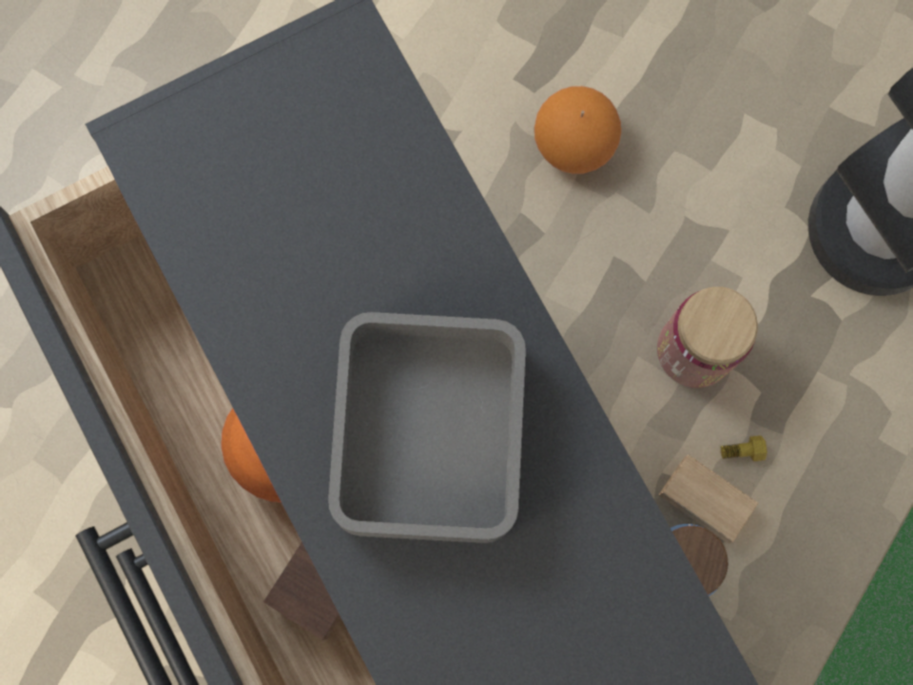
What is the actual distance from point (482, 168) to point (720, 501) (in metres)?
0.354

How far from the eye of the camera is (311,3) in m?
1.313

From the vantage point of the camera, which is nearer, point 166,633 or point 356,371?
point 356,371

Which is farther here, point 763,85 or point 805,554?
point 763,85

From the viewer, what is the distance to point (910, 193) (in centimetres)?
107.9

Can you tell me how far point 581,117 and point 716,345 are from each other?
0.230 m

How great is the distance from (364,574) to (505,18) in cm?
75.2

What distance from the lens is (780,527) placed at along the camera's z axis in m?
1.229

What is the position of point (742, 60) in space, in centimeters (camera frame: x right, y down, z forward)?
(25.7, -25.3, 130.9)

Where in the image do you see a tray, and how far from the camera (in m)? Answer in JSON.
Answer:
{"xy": [427, 427], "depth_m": 0.694}

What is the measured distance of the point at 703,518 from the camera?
1.205 metres

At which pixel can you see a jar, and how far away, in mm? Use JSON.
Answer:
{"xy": [708, 337], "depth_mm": 1145}

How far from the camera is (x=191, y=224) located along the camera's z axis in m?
0.715

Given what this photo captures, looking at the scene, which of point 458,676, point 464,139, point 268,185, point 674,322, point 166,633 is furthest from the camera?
point 464,139

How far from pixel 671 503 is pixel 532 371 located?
0.557m

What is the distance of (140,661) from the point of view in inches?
29.03

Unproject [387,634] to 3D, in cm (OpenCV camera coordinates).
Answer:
(-3.2, 13.6, 67.8)

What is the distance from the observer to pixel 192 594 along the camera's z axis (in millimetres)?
693

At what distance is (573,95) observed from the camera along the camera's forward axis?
1232mm
